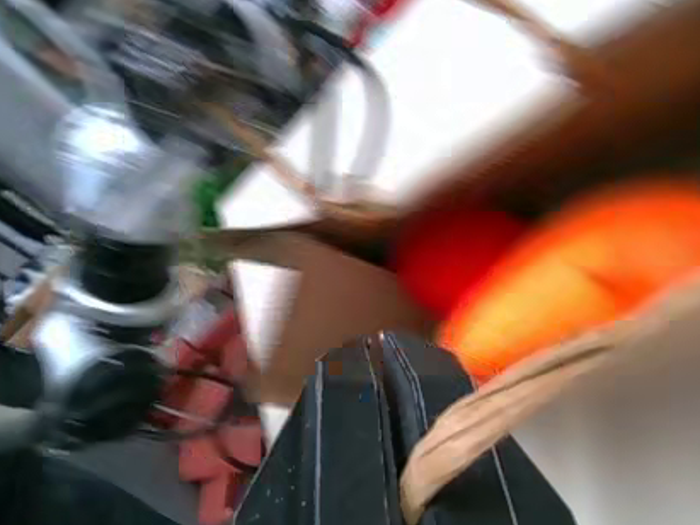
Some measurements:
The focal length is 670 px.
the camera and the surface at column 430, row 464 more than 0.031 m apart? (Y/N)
Y.

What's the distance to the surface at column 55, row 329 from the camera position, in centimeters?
The depth is 34.9 cm.

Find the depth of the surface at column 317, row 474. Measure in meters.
0.060 m.

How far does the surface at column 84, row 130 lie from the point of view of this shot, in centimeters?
Approximately 29.5 cm.

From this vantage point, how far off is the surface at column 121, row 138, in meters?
Approximately 0.293 m.

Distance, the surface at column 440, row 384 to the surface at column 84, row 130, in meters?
About 0.267 m, straight-line.

